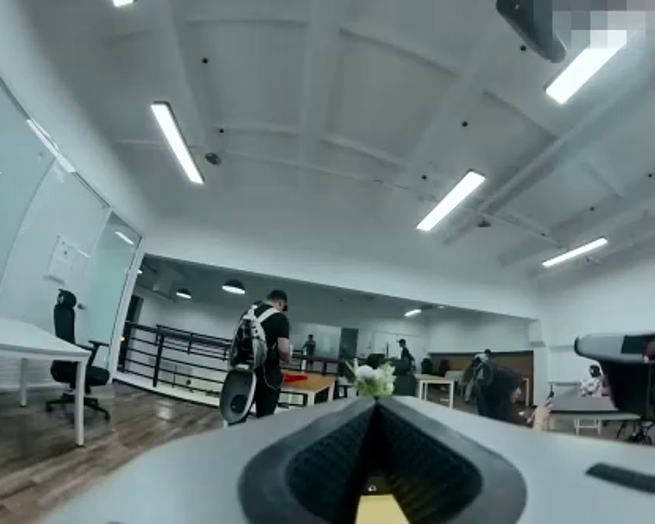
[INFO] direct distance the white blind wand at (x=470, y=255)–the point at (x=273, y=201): not found
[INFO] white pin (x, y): not visible
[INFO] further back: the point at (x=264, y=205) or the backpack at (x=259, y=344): the point at (x=264, y=205)
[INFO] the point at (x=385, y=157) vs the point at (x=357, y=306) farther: the point at (x=357, y=306)
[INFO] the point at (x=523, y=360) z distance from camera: 412cm
